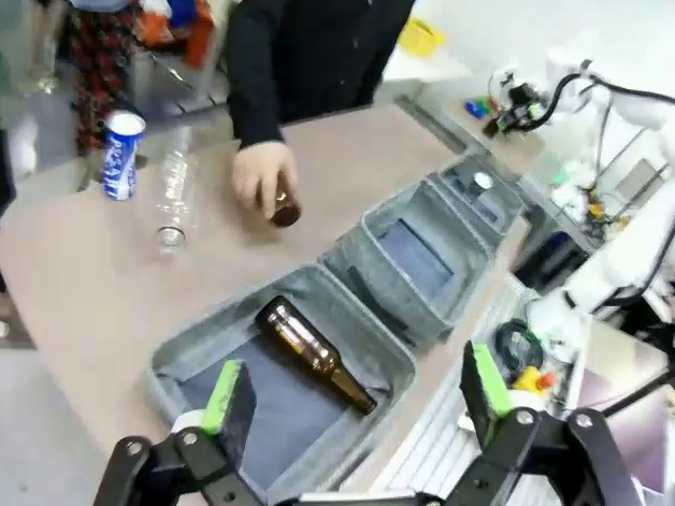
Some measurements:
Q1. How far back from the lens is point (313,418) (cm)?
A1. Looks like 46.5 cm.

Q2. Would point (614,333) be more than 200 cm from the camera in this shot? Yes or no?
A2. no

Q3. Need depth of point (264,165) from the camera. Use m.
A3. Somewhere near 0.564 m.

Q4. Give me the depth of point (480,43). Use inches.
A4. Roughly 115.0 in from the viewpoint.

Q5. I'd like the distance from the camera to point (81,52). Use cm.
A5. Roughly 107.4 cm.

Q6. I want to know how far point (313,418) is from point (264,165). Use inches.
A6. Straight line: 14.3 in.

